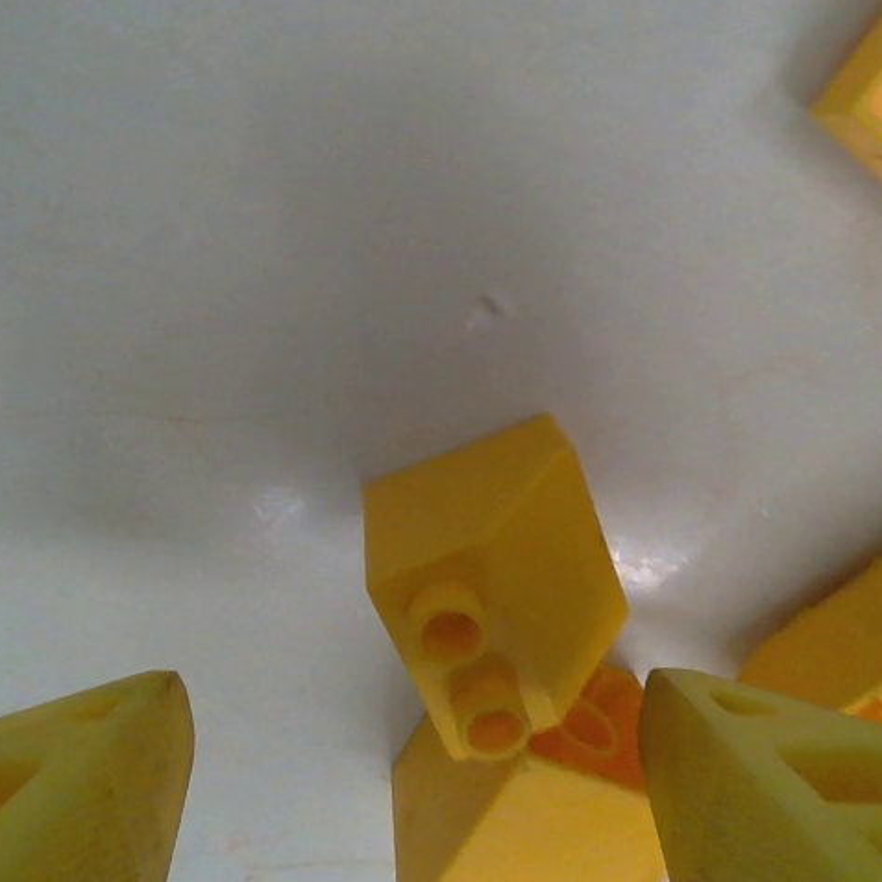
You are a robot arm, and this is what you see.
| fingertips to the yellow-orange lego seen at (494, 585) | 0.020 meters |
